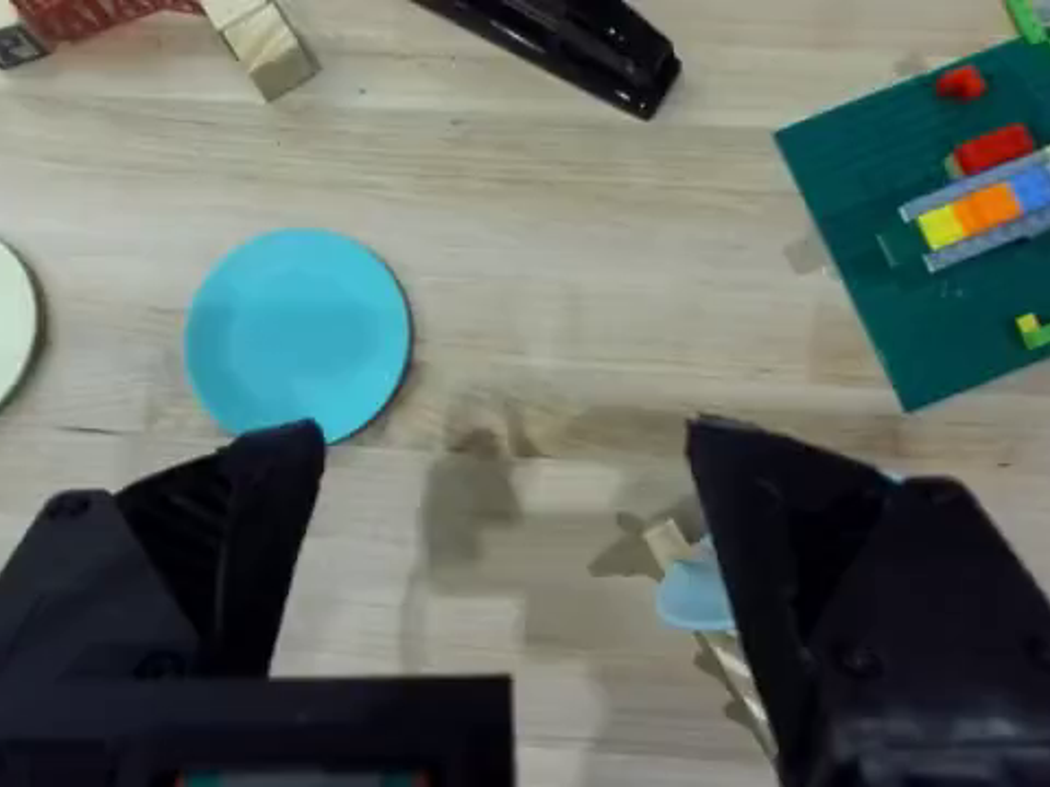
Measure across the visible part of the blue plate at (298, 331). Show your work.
Real size ≈ 11.6 cm
Edges: (187, 323), (411, 343)
Size in the image = sqrt((411 - 187)^2 + (343 - 323)^2) = 225 px
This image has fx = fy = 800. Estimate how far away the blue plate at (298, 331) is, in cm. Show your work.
Distance = focal length * real size / size in the image = 800 * 11.6 / 225 = 41.2 cm
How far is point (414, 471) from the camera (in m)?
0.401
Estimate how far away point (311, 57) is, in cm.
43.2
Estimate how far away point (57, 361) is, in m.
0.416
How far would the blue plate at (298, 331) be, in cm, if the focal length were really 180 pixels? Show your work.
Distance = focal length * real size / size in the image = 180 * 11.6 / 225 = 9.3 cm
